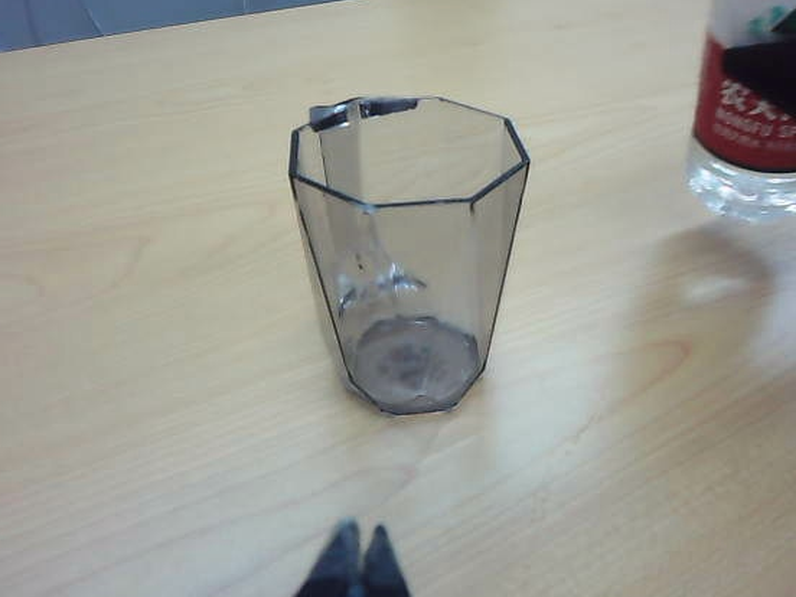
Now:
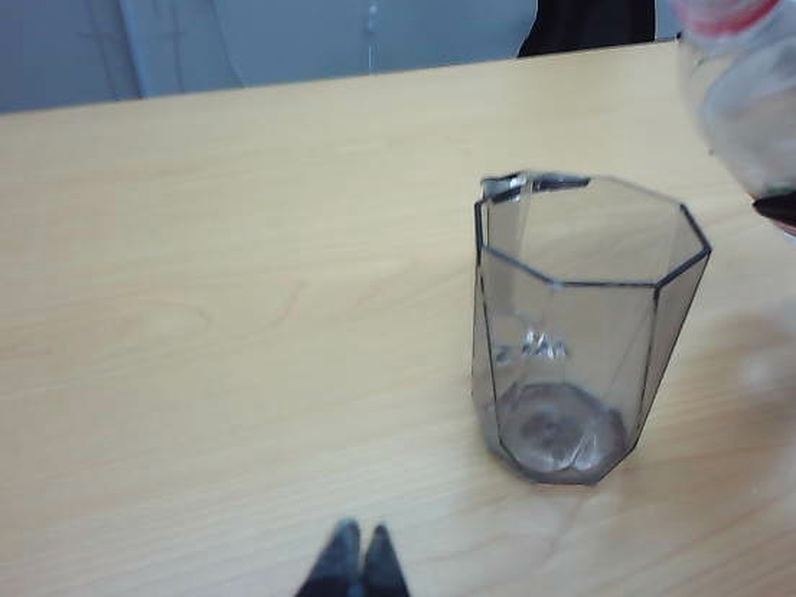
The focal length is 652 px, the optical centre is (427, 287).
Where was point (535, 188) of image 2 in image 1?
[364, 113]
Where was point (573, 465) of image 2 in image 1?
[426, 393]
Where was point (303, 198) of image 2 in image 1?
[150, 150]
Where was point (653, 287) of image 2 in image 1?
[467, 202]
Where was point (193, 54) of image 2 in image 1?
[46, 9]
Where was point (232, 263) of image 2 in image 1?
[69, 225]
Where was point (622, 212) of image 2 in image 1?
[454, 131]
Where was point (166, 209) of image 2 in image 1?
out of view
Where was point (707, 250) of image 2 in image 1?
[525, 161]
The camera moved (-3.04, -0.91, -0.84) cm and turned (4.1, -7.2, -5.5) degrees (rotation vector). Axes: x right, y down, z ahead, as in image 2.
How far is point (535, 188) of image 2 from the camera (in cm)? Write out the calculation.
In image 1: (364, 113)
Lens distortion: small
With the camera's turn undone = (364, 113) rotated by (-4.1, 7.2, 5.5) degrees = (461, 161)
Parallax in x = 461 - 535 = -74 px
Pixels from centre = 461 - 427 = 34 px
Depth = (focal length × move right - pixels from centre × move ahead) / parallax = (652 × (-3.04) - 34 × (-0.84)) / (-74) = (-1982.08 - (-28.56)) / (-74) = -1953.52 / (-74) = 26.4 cm
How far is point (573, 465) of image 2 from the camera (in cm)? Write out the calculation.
In image 1: (426, 393)
Lens distortion: small
With the camera's turn undone = (426, 393) rotated by (-4.1, 7.2, 5.5) degrees = (496, 446)
Parallax in x = 496 - 573 = -77 px
Pixels from centre = 496 - 427 = 69 px
Depth = (focal length × move right - pixels from centre × move ahead) / parallax = (652 × (-3.04) - 69 × (-0.84)) / (-77) = (-1982.08 - (-57.96)) / (-77) = -1924.12 / (-77) = 25.0 cm
